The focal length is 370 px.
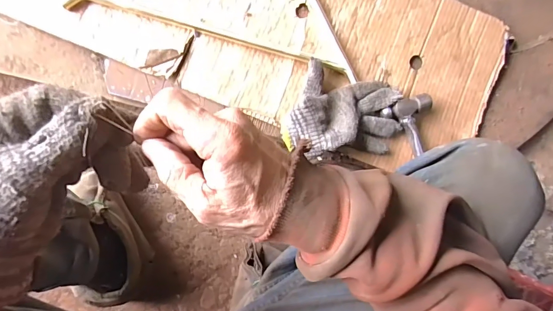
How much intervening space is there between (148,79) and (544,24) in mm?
660

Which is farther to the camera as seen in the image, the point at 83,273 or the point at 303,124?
the point at 303,124

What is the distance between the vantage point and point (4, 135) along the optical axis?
0.229m

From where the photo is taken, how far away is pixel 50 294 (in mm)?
576

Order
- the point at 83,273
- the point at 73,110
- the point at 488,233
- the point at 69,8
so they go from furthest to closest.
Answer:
the point at 69,8 > the point at 83,273 > the point at 488,233 > the point at 73,110

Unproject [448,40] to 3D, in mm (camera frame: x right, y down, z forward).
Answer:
(282, -190, 610)

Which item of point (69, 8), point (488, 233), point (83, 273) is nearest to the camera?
point (488, 233)

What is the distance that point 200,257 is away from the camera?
0.613 meters

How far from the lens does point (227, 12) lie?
582 mm

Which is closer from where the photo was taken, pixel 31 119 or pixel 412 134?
pixel 31 119

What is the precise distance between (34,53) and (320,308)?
538 millimetres

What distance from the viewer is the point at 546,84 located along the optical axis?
0.633 metres

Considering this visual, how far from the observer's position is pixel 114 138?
0.247m

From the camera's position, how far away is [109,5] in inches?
21.78

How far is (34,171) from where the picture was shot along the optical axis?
212 mm

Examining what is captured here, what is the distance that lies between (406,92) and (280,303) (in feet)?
1.326

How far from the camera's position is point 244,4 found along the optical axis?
58.6 centimetres

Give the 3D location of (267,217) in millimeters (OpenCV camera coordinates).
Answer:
(-6, 39, 236)

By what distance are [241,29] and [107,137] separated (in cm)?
39.1

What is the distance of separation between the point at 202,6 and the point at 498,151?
0.460m

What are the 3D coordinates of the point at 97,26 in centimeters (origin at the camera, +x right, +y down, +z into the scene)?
(-26.8, -19.2, 55.3)

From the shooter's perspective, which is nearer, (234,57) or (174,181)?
(174,181)

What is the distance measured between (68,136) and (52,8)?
0.431 m
